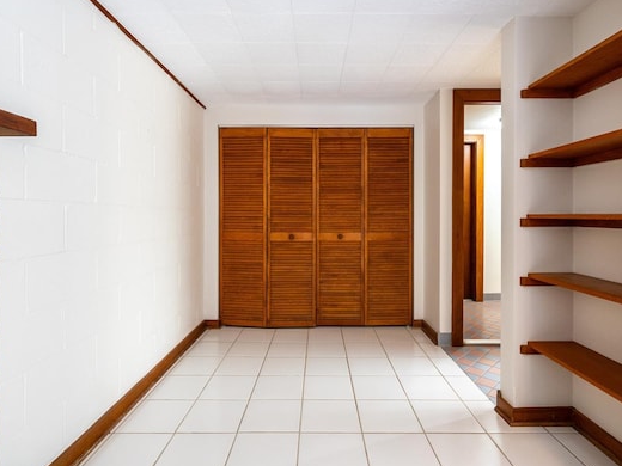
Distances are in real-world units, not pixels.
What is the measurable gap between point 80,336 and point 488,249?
566cm

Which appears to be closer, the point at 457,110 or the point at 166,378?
the point at 166,378

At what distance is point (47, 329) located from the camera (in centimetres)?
193

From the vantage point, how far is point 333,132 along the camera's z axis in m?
4.74

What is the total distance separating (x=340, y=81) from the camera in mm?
3853

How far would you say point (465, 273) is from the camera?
21.0 feet

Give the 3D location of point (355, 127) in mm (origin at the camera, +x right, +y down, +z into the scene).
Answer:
(501, -1177, 4743)

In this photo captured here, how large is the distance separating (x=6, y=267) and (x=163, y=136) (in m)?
2.03

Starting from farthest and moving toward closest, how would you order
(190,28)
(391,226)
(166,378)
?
(391,226) > (166,378) > (190,28)

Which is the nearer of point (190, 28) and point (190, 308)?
point (190, 28)

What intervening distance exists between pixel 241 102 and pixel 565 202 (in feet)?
10.8

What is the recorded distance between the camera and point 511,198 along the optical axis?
259 centimetres

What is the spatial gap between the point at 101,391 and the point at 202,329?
225 centimetres

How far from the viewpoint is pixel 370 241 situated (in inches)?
188

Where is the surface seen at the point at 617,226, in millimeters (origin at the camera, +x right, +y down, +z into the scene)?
(1538, -33, 2120)

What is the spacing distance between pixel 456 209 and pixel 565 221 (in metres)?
1.60

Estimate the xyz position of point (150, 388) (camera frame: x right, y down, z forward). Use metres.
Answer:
(-1.15, 1.12, 3.11)

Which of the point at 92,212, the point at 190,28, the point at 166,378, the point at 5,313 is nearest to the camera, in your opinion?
the point at 5,313

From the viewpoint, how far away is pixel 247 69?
355cm

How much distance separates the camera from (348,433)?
2455 mm

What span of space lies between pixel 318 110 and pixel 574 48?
104 inches

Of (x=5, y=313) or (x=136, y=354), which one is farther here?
(x=136, y=354)

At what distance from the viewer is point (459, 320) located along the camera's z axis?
4.09 meters
